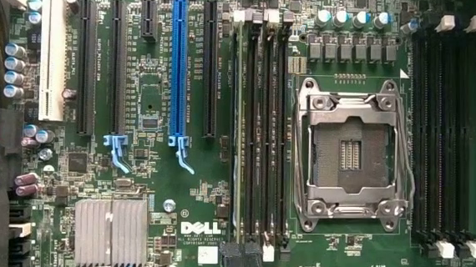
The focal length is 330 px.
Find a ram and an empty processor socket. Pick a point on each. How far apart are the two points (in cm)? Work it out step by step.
Ram: pixel (238, 128), depth ≈ 19.8 cm
Empty processor socket: pixel (351, 147), depth ≈ 22.4 cm
Offset in the image plane ≈ 7.9 cm
Depth offset = 22.4 - 19.8 = 2.6 cm
Distance = √(offset in the image plane² + depth offset²) = √(7.9² + 2.6²) = 8.3 cm
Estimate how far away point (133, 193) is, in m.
0.22
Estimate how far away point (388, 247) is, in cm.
22.5
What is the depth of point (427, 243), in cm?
21.2
